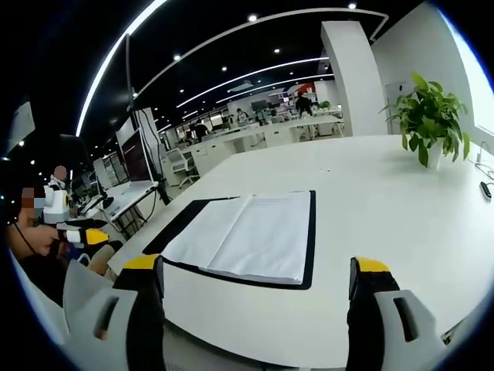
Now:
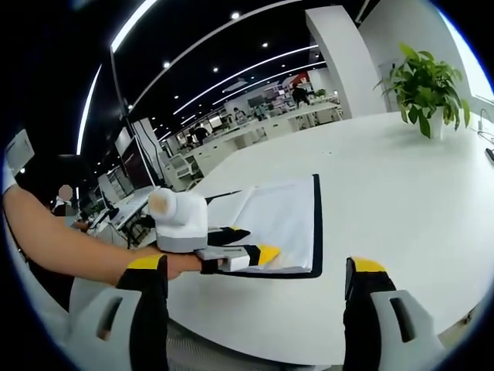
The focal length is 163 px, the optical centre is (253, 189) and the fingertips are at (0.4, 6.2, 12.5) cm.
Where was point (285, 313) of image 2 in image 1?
[276, 319]
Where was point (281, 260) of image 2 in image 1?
[275, 270]
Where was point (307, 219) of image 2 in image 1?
[301, 234]
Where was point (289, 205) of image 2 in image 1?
[284, 219]
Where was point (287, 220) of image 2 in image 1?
[282, 233]
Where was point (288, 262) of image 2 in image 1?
[280, 273]
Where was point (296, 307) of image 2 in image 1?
[286, 314]
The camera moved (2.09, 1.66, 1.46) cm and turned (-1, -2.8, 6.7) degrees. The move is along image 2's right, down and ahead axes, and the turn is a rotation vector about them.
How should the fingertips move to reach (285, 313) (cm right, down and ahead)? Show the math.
Match in image 1: (276, 319)
Lens distortion: too large to triangulate
Depth by eye ≈ 16.7 cm
Right of the camera ≈ 4.2 cm
Down from the camera ≈ 16.4 cm
From the fingertips = (right, down, depth) - fingertips = (4.2, 16.4, 16.7) - (0.4, 6.2, 12.5) = (3.8, 10.2, 4.2) cm
If I closed now, would that point be between the fingertips? no
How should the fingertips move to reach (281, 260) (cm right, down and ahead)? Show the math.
Match in image 1: (275, 270)
Lens distortion: too large to triangulate
Depth by eye ≈ 23.6 cm
Right of the camera ≈ 4.4 cm
Down from the camera ≈ 11.1 cm
From the fingertips = (right, down, depth) - fingertips = (4.4, 11.1, 23.6) - (0.4, 6.2, 12.5) = (4.0, 4.9, 11.1) cm
If I closed now, would that point be between the fingertips? no
